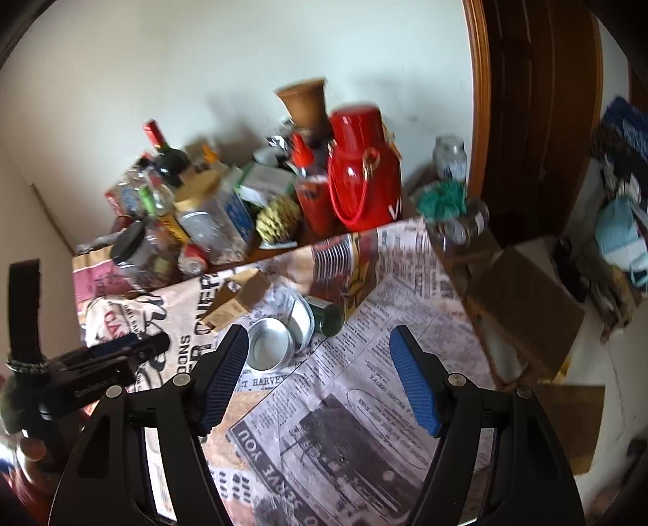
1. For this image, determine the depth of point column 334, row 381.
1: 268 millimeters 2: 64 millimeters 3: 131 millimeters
1: 268 millimeters
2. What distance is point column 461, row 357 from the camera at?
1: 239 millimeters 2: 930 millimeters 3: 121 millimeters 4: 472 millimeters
1: 239 millimeters
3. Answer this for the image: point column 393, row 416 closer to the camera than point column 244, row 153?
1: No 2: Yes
2: Yes
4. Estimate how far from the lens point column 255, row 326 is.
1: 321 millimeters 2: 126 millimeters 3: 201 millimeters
1: 321 millimeters
